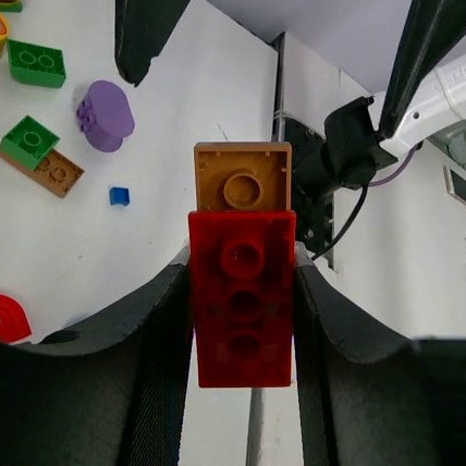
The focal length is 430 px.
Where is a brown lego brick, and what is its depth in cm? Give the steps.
Pixel: (240, 176)
Edge pixels: (196, 176), (291, 176)
Size in pixels = 291 − 196 = 95 px
Physical size ≈ 3.1 cm
Distance = focal length × physical size ÷ size in pixels = 430 × 3.1 ÷ 95 = 14.0 cm
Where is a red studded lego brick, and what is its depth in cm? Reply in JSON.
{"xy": [243, 250], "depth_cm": 13.1}
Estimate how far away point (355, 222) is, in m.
0.654
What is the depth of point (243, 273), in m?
0.130
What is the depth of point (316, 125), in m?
0.670
